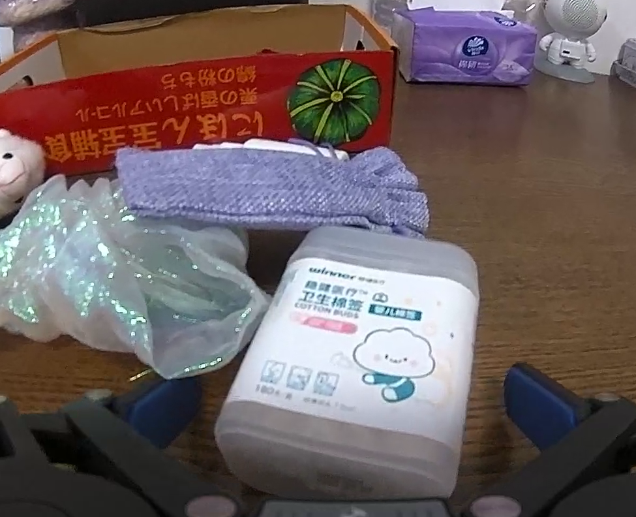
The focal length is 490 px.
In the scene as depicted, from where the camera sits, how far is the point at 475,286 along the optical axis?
0.494ft

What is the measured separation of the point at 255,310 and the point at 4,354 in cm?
13.0

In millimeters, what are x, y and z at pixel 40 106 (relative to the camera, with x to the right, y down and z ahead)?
(-186, -99, 272)

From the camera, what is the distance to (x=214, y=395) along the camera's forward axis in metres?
0.165

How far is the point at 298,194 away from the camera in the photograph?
0.174m

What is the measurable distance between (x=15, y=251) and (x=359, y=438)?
14.1 cm

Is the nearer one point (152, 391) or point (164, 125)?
point (152, 391)

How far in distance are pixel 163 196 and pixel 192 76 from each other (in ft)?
0.519

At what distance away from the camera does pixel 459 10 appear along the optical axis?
45.0cm

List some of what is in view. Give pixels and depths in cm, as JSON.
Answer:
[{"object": "red open-topped cardboard box", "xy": [173, 107], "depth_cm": 28.6}, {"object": "iridescent wrapper", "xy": [94, 277], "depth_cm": 14.3}, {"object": "cotton bud box", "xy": [362, 349], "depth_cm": 12.6}, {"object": "purple tissue pack", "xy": [466, 48], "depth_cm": 43.1}, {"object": "purple knitted pouch", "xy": [271, 192], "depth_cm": 16.8}]

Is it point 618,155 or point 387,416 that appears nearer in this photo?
point 387,416

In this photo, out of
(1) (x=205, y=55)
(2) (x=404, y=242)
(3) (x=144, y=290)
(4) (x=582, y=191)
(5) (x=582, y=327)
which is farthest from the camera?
(1) (x=205, y=55)

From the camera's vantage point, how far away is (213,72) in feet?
0.900

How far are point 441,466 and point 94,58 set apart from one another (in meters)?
0.524

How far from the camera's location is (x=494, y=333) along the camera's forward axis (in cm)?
18.7

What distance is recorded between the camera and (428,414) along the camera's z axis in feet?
0.363

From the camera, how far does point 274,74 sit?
0.279 meters

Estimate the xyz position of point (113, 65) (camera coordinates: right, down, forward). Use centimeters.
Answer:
(-22.6, -20.8, 46.8)
